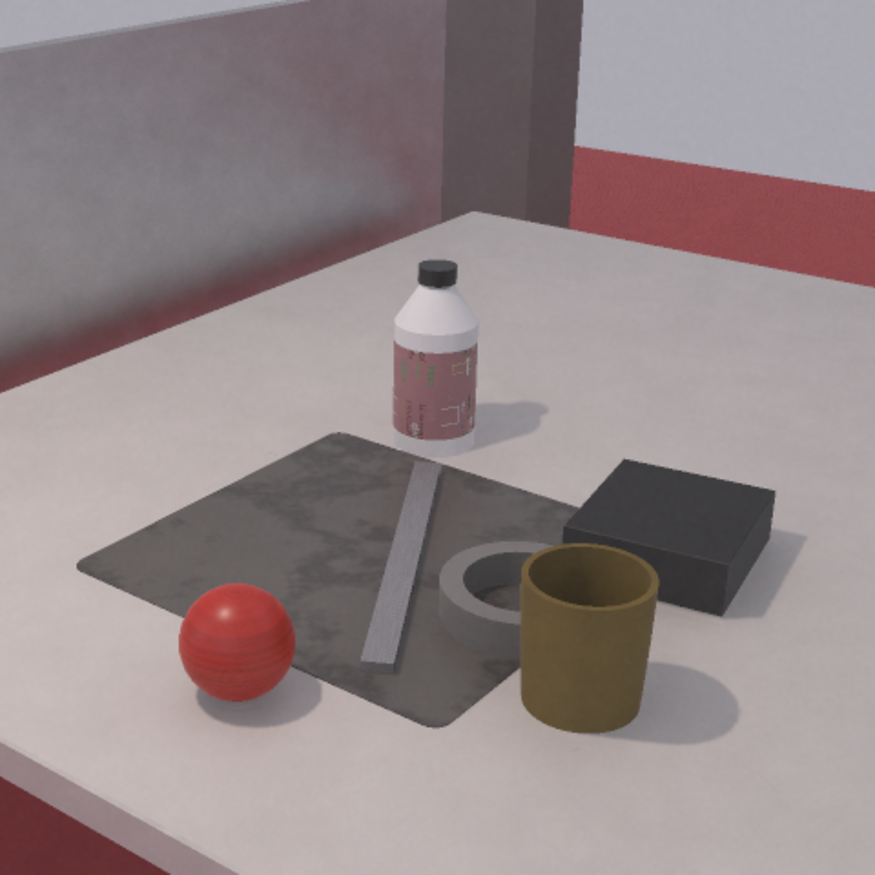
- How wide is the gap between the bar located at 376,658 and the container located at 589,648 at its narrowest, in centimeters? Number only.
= 7.4
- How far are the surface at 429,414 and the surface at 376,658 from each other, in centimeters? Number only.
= 30.8
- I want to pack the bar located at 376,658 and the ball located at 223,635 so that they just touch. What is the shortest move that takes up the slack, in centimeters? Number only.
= 4.4
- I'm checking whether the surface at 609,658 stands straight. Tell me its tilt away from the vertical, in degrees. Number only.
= 2
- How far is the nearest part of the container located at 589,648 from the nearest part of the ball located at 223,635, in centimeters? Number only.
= 12.8
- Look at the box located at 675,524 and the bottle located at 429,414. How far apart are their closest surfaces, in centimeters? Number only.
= 14.3
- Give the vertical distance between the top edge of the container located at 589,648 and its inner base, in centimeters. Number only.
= 7.7
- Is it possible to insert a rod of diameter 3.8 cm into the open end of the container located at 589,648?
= Yes.
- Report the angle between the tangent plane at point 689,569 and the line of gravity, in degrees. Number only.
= 0
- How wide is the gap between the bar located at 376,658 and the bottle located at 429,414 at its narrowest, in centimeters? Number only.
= 2.8
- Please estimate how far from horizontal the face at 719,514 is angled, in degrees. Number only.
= 0
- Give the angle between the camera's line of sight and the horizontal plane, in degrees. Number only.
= 24
